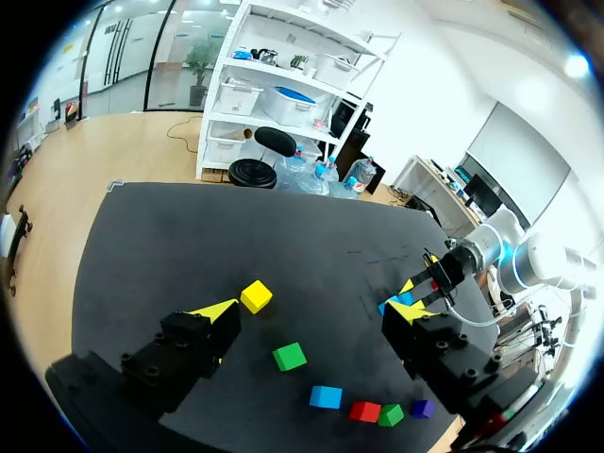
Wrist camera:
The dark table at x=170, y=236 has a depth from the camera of 27 centimeters.
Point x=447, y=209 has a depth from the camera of 278 centimeters.
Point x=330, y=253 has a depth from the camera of 40 centimeters.
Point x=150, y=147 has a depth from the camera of 144 centimeters.
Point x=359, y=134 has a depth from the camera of 171 centimeters.
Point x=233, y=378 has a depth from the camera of 18 centimeters.
